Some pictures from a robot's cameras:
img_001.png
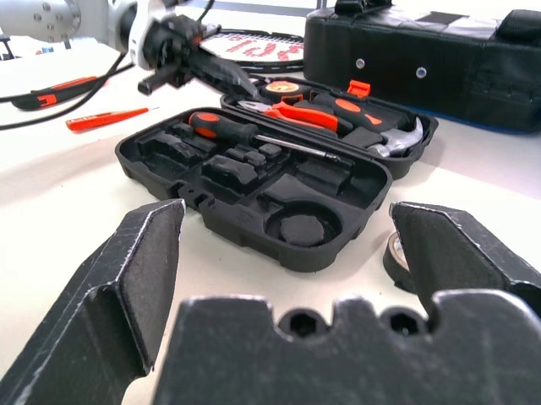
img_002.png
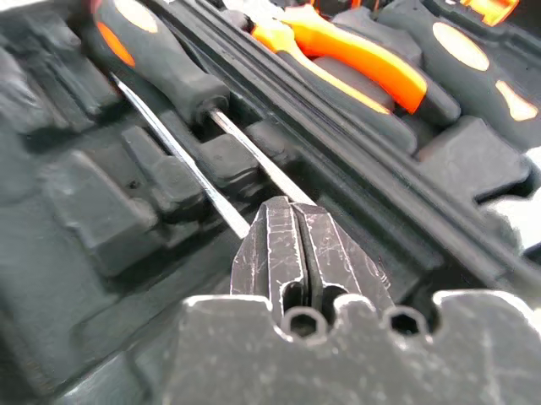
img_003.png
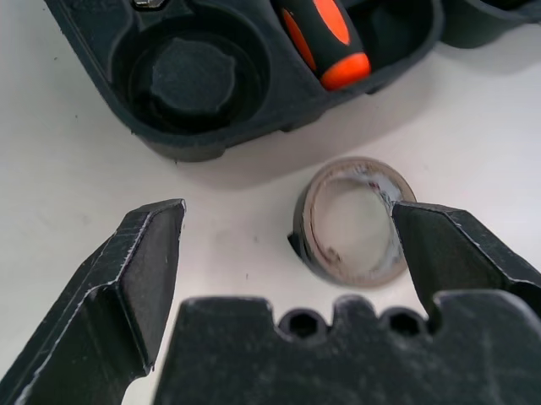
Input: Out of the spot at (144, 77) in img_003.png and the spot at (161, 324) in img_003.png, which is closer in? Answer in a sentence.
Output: Measured from the camera, the closer of the spot at (144, 77) in img_003.png and the spot at (161, 324) in img_003.png is the spot at (161, 324) in img_003.png.
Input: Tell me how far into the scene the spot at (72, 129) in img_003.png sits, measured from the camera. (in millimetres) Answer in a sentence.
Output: Seen from the camera, the spot at (72, 129) in img_003.png lies at a depth of 136 millimeters.
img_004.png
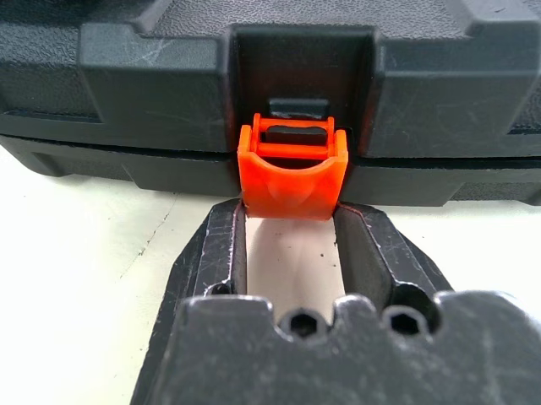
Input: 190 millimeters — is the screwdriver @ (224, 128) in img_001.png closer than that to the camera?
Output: No
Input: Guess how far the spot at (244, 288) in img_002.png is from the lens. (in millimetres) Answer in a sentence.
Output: The image puts the spot at (244, 288) in img_002.png at a depth of 68 millimeters.
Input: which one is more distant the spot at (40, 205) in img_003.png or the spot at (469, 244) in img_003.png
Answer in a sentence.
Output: Out of the spot at (40, 205) in img_003.png and the spot at (469, 244) in img_003.png, the one further from the camera is the spot at (40, 205) in img_003.png.
